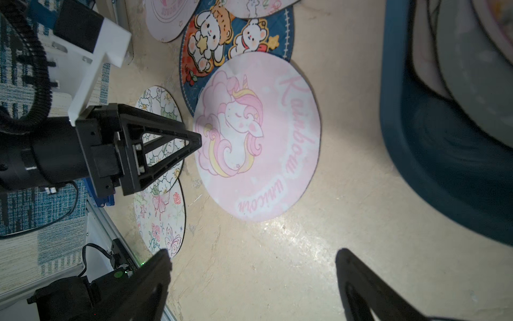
What's the horizontal offset of the bent rose-print coaster at (x=159, y=211) from the tool tip in this view (centimeters)? Just the number. Use signs: + is left.
Answer:
+17.5
How far forward, along the gripper's axis, is the pink unicorn coaster at (x=257, y=122) from the tips of the jaws (centimeters)? Just the number.
Answer:
14.0
9 centimeters forward along the gripper axis — would that still leave it short of the bent rose-print coaster at (x=159, y=211)?
Answer:
yep
